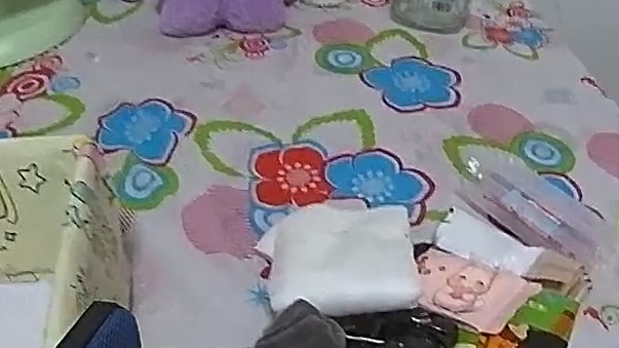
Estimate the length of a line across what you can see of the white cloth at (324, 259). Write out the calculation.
Physical size ≈ 7.1 cm
Edges: (271, 266), (412, 249)
Apparent size = √((412 − 271)² + (266 − 249)²) = 142 px
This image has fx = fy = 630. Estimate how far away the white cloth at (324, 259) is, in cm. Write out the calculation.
Distance from the camera = focal length × physical size / apparent size = 630 × 7.1 / 142 = 31.5 cm
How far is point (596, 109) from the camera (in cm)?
52.6
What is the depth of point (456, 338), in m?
0.284
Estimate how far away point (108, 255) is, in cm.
25.8
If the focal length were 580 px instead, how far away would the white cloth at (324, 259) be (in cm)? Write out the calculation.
Distance from the camera = focal length × physical size / apparent size = 580 × 7.1 / 142 = 29.0 cm
